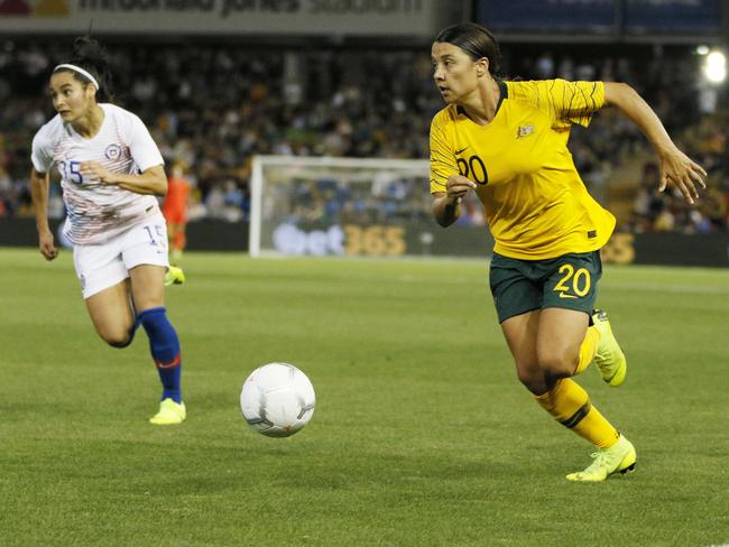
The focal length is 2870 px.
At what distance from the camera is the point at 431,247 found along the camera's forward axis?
63844 millimetres

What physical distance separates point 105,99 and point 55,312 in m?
16.1

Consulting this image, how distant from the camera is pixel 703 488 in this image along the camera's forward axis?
1359 centimetres

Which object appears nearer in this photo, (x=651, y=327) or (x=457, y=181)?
(x=457, y=181)

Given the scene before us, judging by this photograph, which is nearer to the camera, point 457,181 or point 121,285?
point 457,181

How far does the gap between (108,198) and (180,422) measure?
4.68 feet

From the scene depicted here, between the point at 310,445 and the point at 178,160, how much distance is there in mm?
56906

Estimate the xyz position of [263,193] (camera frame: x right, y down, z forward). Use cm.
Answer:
(-235, -185, 6644)

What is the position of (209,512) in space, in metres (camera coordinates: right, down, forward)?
(-0.65, 1.01, 12.07)

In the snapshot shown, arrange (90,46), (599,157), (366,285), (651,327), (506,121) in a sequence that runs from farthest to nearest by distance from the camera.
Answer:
(599,157)
(366,285)
(651,327)
(90,46)
(506,121)

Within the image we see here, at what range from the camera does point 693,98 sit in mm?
75062

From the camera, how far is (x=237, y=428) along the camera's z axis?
56.0ft

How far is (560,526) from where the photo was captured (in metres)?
11.8

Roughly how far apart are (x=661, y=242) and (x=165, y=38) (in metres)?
16.5

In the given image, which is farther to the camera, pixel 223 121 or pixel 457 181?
pixel 223 121

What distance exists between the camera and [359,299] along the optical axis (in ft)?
130

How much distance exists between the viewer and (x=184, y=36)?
71.7 metres

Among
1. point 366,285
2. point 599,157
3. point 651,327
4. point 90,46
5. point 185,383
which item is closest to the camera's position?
point 90,46

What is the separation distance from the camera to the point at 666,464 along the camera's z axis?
1494 centimetres

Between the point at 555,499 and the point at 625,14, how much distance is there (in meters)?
52.1

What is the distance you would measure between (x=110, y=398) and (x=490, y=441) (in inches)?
160

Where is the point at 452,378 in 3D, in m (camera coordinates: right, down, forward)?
(0.70, 0.84, 22.91)

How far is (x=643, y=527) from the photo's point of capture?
11.8 metres
